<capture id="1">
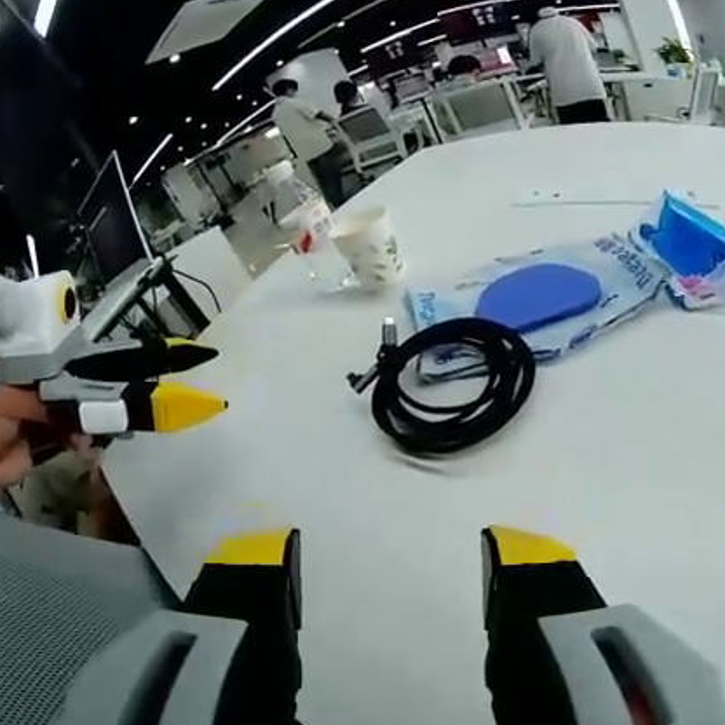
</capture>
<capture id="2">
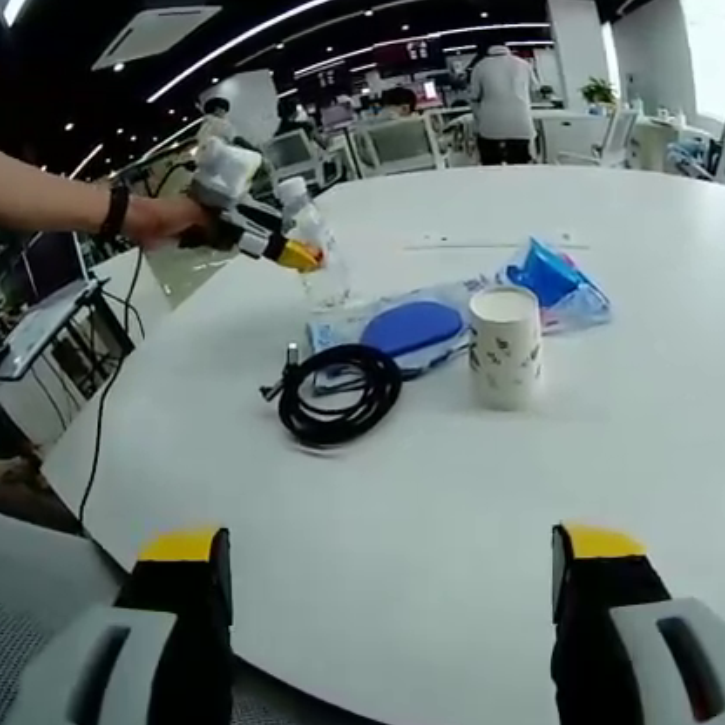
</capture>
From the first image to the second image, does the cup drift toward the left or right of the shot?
right
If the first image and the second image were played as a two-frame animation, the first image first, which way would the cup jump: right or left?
right
